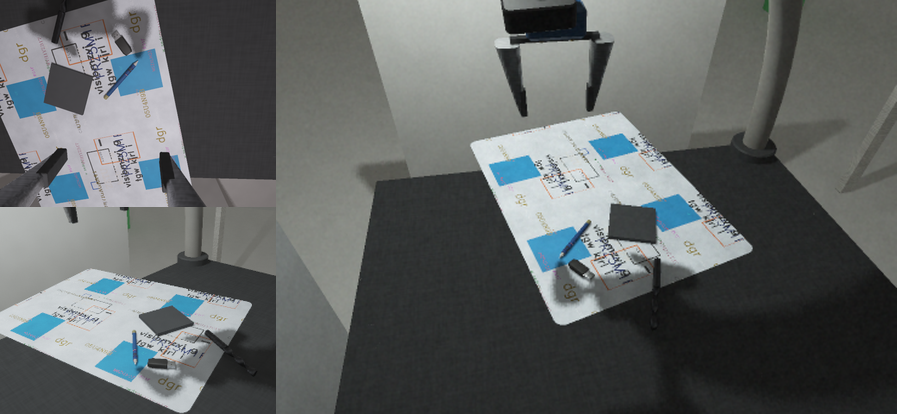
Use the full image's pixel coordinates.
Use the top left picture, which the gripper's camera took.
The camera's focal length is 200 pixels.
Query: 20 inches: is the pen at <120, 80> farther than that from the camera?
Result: nope
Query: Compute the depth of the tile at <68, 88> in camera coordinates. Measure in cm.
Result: 37.6 centimetres
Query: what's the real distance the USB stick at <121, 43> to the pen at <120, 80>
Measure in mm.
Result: 63 millimetres
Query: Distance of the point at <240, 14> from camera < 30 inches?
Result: yep
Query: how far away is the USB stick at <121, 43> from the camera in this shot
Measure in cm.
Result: 34.4 centimetres
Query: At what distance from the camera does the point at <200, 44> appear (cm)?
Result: 34.4 centimetres
